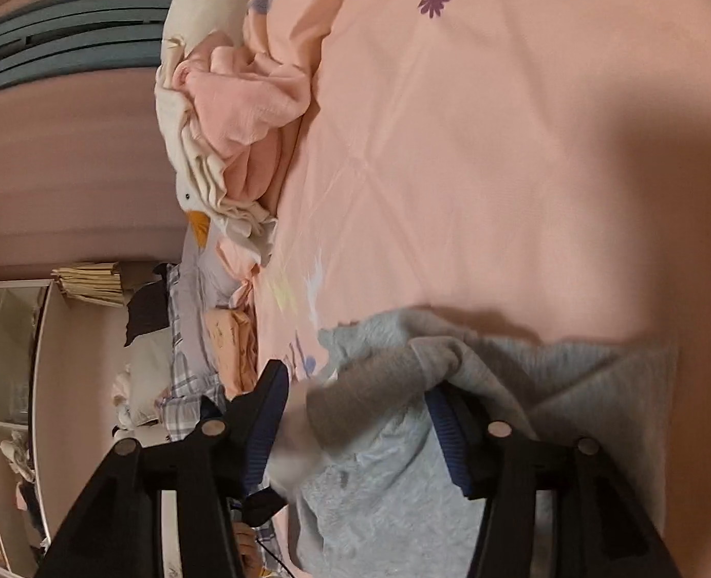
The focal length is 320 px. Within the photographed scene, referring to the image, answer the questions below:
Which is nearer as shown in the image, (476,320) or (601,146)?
(601,146)

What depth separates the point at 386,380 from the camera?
0.336 ft

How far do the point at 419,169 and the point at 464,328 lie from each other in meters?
0.08

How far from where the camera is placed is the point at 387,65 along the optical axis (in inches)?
6.25

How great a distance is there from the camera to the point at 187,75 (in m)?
0.24

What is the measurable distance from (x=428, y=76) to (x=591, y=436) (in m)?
0.17

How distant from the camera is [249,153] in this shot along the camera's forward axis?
1.018 feet

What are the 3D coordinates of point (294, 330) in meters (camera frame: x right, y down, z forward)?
(-0.071, 0.047, 0.359)

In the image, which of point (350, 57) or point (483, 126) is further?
point (350, 57)

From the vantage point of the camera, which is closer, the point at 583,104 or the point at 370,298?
the point at 583,104

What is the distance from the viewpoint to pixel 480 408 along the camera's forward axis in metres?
0.09

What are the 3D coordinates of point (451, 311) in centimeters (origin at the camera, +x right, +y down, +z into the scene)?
(4.3, 1.0, 13.9)

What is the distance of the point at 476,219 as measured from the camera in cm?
12.1

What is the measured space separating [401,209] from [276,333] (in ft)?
1.04

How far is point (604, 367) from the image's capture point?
2.79 inches

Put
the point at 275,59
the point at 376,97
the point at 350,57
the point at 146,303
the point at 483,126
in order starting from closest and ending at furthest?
the point at 483,126 → the point at 376,97 → the point at 350,57 → the point at 275,59 → the point at 146,303

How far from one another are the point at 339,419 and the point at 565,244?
0.10 meters

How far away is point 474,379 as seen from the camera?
0.307 feet

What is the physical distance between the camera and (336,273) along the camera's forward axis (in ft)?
0.83

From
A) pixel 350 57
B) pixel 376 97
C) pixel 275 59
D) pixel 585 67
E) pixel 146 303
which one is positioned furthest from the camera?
pixel 146 303

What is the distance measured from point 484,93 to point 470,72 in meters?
0.01

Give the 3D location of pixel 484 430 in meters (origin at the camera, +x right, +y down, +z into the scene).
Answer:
(0.036, 0.039, 0.076)

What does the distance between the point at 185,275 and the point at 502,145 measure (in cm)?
115.7
